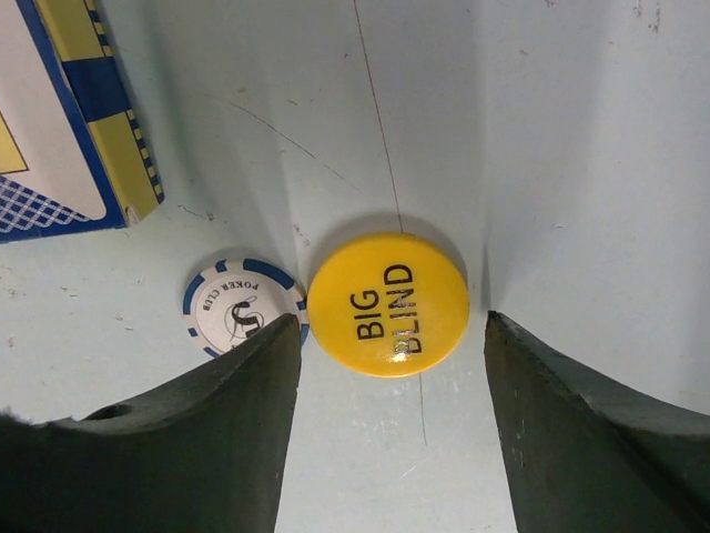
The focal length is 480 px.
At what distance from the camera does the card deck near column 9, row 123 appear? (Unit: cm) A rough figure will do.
Around 11 cm.
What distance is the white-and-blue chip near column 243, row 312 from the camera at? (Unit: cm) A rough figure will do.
I'd say 16 cm.
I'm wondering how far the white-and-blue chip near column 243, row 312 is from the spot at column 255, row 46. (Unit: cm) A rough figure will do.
It comes to 8 cm.
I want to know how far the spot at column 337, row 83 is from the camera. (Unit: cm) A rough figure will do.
It's roughly 12 cm from the lens.
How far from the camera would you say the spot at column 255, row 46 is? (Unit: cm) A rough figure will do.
I'd say 12 cm.
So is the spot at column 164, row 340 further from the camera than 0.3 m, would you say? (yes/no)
no
